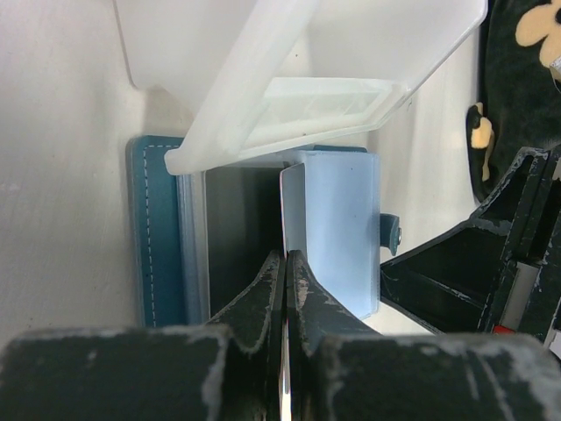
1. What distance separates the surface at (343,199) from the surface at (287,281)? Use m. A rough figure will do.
I'd say 0.10 m.
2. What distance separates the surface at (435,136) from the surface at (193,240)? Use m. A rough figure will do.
I'd say 0.31 m.
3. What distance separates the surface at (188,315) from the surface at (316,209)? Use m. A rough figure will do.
I'd say 0.08 m.
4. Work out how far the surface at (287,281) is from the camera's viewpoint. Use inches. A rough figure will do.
Looks like 4 in.
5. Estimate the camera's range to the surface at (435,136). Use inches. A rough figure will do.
The depth is 14 in.
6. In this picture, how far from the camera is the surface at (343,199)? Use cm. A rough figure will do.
Close to 20 cm.
